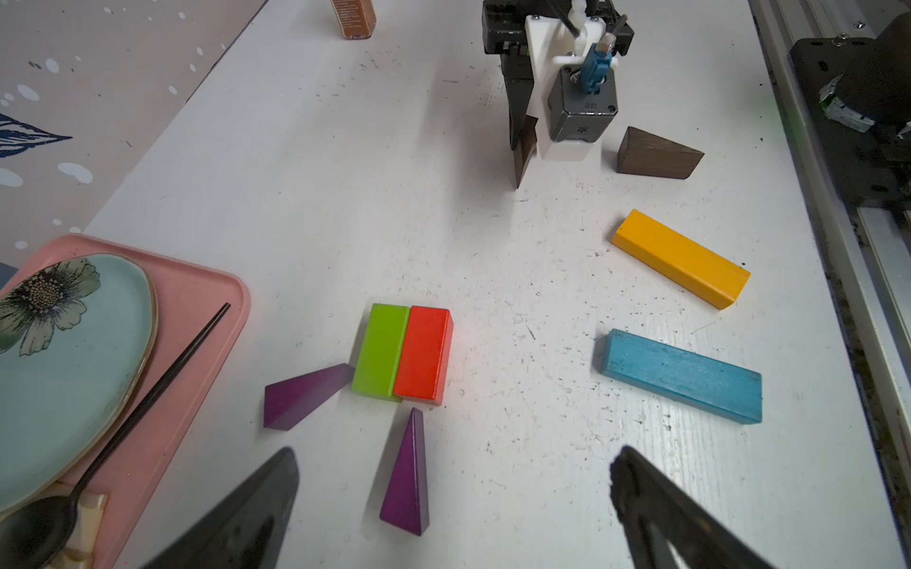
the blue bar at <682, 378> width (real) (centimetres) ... 3
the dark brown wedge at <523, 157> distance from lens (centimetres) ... 29
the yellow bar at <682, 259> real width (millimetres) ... 32
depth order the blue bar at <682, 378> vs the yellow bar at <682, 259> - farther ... yellow bar
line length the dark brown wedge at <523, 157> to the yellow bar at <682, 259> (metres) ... 0.15
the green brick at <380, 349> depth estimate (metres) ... 0.23
